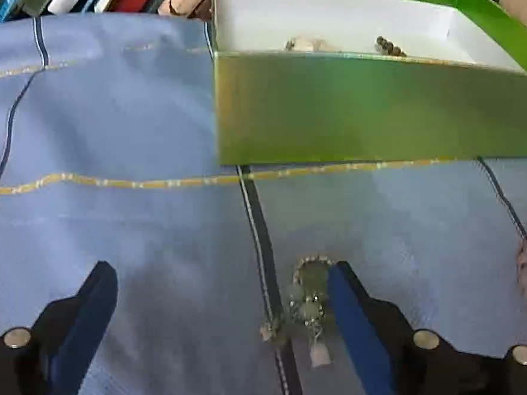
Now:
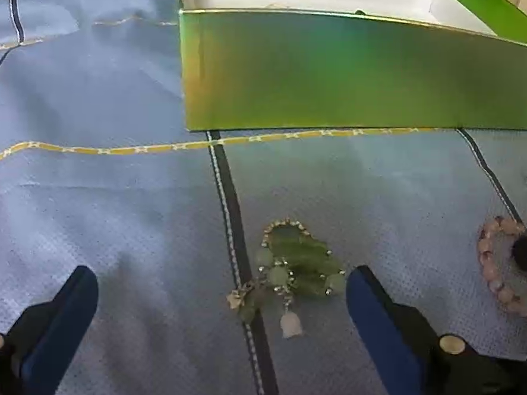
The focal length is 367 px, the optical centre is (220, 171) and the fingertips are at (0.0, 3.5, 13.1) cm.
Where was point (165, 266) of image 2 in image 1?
[200, 299]
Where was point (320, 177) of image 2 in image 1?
[347, 212]
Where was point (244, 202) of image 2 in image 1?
[275, 238]
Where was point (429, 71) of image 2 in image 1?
[451, 106]
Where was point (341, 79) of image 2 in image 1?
[368, 116]
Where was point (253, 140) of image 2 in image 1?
[282, 175]
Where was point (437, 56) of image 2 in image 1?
[459, 91]
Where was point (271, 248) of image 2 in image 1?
[302, 284]
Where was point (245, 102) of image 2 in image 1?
[275, 139]
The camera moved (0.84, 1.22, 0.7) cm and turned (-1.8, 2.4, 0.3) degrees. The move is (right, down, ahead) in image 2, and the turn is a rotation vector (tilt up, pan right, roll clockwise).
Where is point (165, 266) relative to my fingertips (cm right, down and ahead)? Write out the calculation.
Same point in image 1: (200, 299)
Lens distortion: too large to triangulate
Depth ≈ 14.9 cm
Right of the camera ≈ -2.3 cm
Down from the camera ≈ 4.0 cm
From the fingertips = (right, down, depth) - fingertips = (-2.3, 4.0, 14.9) - (0.0, 3.5, 13.1) = (-2.3, 0.5, 1.8) cm
Would the fingertips close on that exact spot? no
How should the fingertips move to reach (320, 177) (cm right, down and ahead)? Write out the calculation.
Same point in image 1: (347, 212)
Lens distortion: too large to triangulate
Depth ≈ 18.3 cm
Right of the camera = (x - centre x) · depth / focal length = (320 - 220) · 18.3 / 367 = 5.0 cm
Down from the camera = (y - centre y) · depth / focal length = (177 - 171) · 18.3 / 367 = 0.3 cm
From the fingertips = (right, down, depth) - fingertips = (5.0, 0.3, 18.3) - (0.0, 3.5, 13.1) = (5.0, -3.2, 5.2) cm
Would the fingertips close on that exact spot? no
